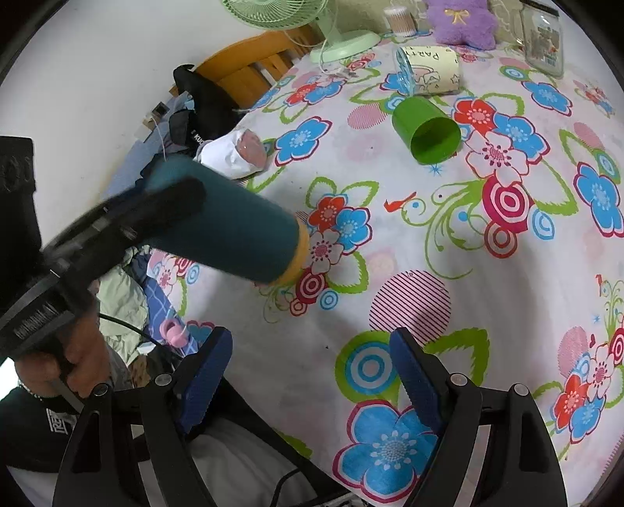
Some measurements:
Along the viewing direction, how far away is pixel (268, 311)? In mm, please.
The camera is 215 mm from pixel (268, 311).
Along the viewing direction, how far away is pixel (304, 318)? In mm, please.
The camera is 195 mm from pixel (304, 318).
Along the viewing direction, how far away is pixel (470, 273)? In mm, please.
The camera is 144 mm from pixel (470, 273).
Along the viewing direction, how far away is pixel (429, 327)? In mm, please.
The camera is 147 mm from pixel (429, 327).
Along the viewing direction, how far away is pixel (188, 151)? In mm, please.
The camera is 841 mm from pixel (188, 151).
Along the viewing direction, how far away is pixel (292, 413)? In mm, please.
The camera is 169 mm from pixel (292, 413).
